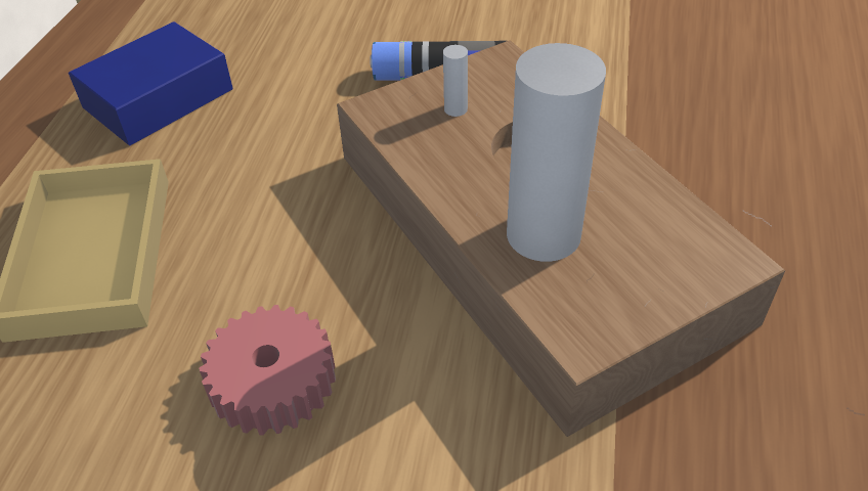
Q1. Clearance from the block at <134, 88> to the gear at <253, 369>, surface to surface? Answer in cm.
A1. 12.9 cm

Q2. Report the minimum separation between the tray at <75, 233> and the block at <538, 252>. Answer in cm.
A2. 7.6 cm

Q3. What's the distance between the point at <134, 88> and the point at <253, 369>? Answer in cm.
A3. 16.5 cm

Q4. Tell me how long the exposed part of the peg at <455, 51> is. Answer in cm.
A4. 2.8 cm

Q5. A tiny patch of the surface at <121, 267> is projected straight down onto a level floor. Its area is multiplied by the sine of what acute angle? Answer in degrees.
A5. 90 degrees

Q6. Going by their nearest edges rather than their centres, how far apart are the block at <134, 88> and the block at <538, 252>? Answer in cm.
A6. 7.8 cm

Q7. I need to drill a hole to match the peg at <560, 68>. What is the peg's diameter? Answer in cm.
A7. 2.6 cm

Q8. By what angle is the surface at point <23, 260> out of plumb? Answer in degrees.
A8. 1 degree

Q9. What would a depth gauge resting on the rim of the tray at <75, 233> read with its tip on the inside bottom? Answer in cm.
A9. 1.1 cm

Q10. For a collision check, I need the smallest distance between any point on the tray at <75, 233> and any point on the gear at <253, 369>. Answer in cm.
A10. 3.3 cm

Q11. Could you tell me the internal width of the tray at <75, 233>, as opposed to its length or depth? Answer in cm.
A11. 4.7 cm

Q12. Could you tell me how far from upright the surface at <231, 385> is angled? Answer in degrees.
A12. 90 degrees

